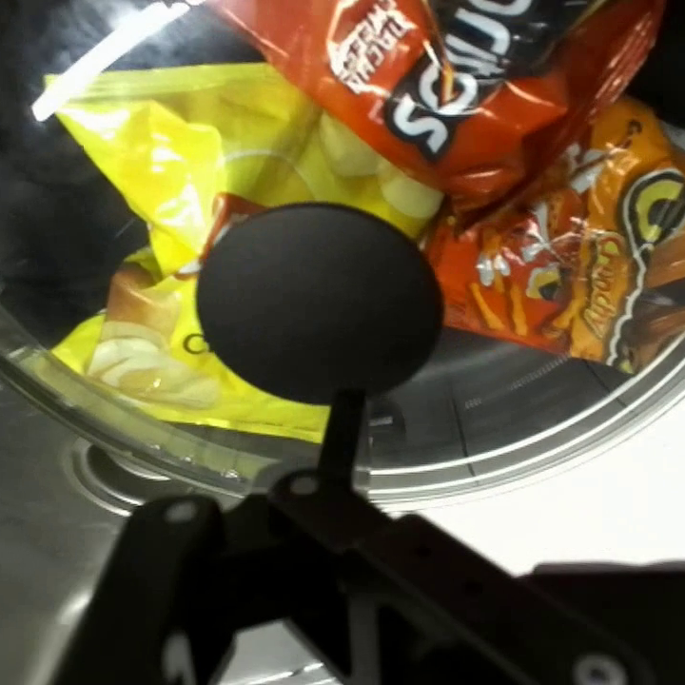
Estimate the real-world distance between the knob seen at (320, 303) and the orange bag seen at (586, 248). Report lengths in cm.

9.4

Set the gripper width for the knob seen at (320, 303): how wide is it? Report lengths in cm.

5.8

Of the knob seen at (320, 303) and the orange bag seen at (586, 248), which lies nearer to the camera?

knob

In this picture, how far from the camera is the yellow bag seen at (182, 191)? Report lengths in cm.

21.0

